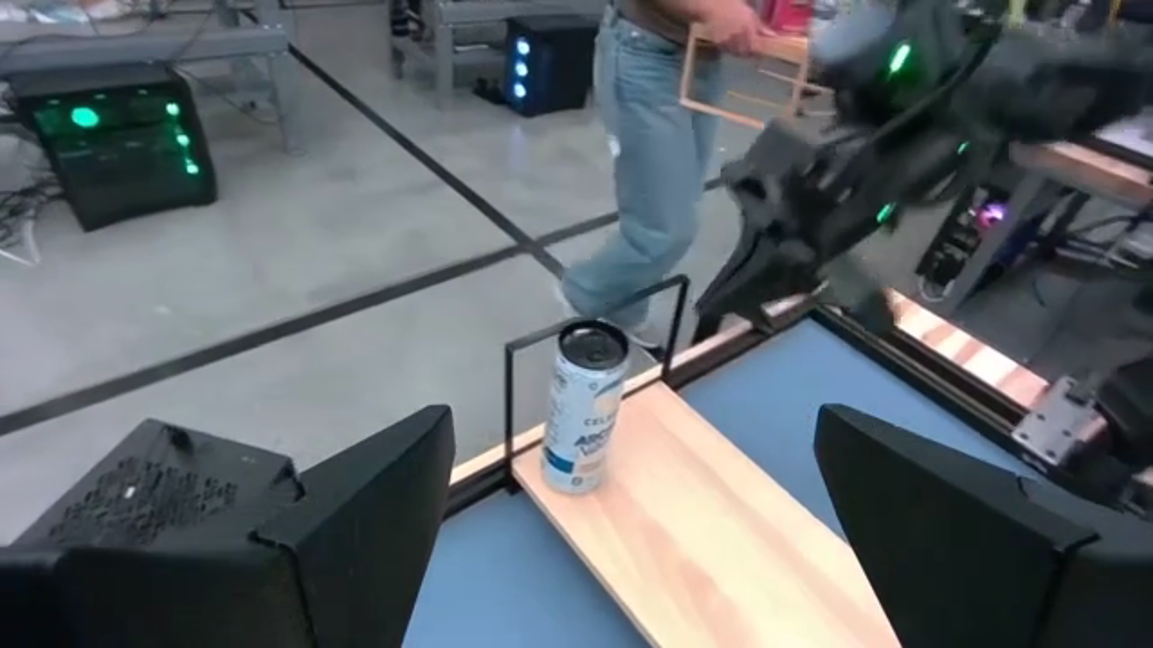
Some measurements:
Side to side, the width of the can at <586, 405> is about 5 centimeters.
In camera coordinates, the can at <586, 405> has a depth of 44 centimeters.
